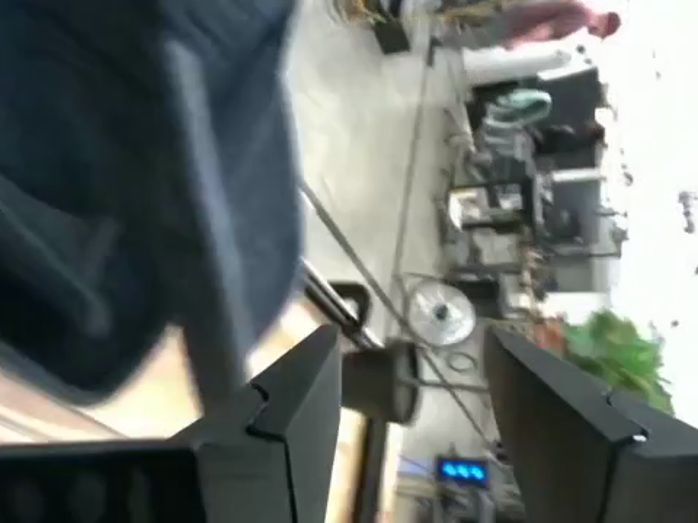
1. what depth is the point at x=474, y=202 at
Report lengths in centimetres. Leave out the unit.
441.5
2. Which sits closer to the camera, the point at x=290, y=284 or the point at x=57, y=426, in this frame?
point at x=290, y=284
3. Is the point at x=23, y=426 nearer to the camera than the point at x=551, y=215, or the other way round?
point at x=23, y=426
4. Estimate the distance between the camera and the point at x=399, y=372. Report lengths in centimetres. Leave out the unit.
62.1
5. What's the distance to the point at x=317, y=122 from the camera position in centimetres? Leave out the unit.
245.6
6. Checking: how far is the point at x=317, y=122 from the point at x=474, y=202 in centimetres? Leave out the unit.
238.8
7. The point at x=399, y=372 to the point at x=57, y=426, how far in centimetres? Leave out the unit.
40.8
